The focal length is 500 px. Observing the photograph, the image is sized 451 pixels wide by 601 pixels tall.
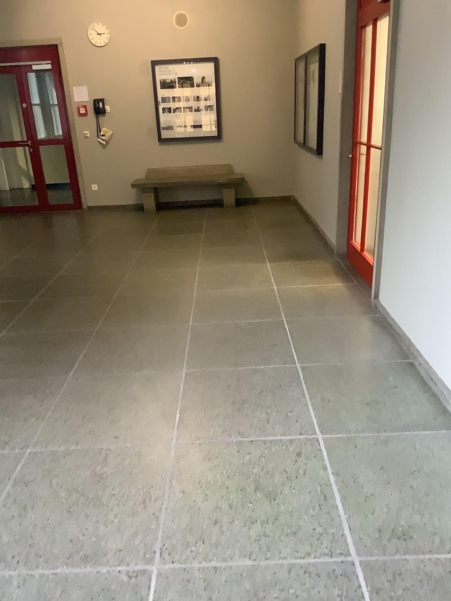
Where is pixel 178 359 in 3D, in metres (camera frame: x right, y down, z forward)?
(-0.29, 0.41, 3.13)

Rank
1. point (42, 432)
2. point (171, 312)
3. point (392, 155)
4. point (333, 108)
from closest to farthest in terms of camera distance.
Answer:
point (42, 432) < point (392, 155) < point (171, 312) < point (333, 108)

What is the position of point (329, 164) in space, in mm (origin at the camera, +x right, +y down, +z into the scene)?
(1016, -1263, 4852)

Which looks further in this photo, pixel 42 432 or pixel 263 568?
pixel 42 432

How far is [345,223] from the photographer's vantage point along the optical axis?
4.35 meters

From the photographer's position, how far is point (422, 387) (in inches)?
106

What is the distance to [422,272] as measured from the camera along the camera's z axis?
2783 mm

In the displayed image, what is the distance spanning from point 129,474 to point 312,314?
1946mm

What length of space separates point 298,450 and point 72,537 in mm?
1000

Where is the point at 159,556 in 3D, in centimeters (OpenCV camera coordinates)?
(-23, 93, 176)

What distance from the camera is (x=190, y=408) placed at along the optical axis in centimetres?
262

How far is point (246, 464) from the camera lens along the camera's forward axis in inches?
85.7

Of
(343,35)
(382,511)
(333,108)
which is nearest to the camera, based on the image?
(382,511)

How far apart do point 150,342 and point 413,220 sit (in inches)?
72.0

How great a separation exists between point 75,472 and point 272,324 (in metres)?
1.78

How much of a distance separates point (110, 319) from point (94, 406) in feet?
3.86

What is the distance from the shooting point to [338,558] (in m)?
1.71

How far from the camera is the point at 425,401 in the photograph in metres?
2.56

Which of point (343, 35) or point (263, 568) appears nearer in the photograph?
point (263, 568)

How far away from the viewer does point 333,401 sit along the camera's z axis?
2.60 meters

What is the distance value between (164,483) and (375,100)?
107 inches

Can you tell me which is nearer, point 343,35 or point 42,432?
point 42,432

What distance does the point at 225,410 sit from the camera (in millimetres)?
2582
